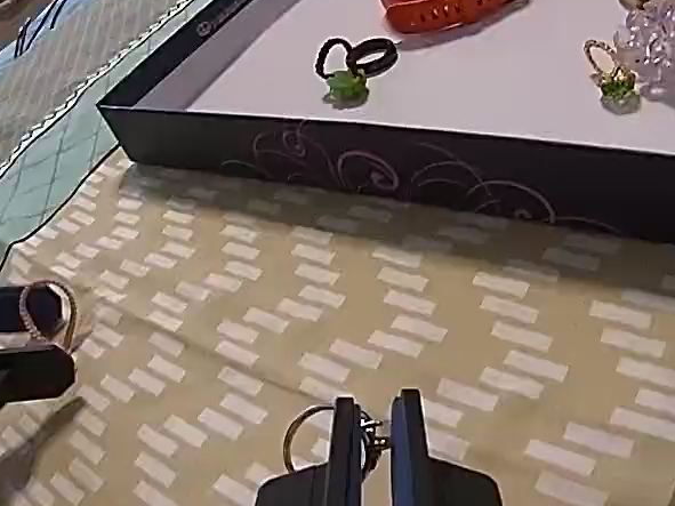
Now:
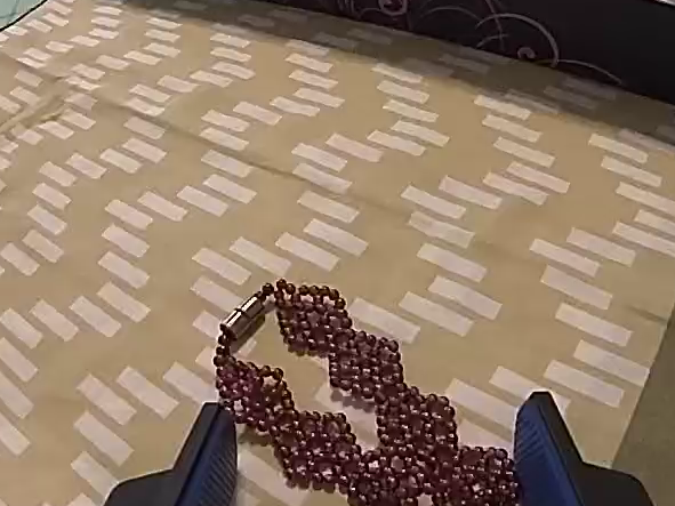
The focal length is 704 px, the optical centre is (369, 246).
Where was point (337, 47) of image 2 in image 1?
[339, 231]
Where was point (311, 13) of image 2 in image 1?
[313, 190]
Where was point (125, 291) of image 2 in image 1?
out of view
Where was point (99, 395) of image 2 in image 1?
out of view
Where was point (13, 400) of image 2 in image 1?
out of view
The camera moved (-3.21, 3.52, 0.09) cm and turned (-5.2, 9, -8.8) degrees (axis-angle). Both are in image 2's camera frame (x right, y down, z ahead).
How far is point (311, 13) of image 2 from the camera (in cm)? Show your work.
In image 1: (313, 190)
Lens distortion: too large to triangulate
Depth by eye ≈ 23.8 cm
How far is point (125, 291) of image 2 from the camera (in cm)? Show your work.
In image 1: out of view, so can't triangulate
Depth by eye ≈ 16.2 cm
